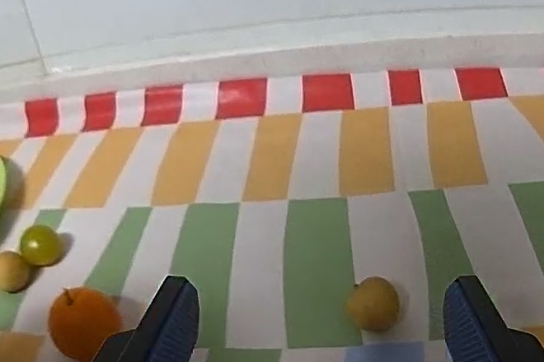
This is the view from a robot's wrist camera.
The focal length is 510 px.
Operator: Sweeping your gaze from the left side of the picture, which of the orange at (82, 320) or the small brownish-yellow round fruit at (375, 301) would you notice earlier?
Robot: the orange
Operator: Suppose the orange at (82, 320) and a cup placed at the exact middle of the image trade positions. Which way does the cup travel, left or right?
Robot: left
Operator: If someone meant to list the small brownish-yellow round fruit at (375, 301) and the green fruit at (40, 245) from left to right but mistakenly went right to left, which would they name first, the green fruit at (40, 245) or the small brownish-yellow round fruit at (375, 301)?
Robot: the small brownish-yellow round fruit
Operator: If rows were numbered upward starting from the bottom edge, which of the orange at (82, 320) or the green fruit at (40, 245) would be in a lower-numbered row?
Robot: the orange
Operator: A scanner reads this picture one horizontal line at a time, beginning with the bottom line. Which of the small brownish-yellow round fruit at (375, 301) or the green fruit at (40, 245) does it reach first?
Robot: the small brownish-yellow round fruit
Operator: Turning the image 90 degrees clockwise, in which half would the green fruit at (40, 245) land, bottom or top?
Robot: top
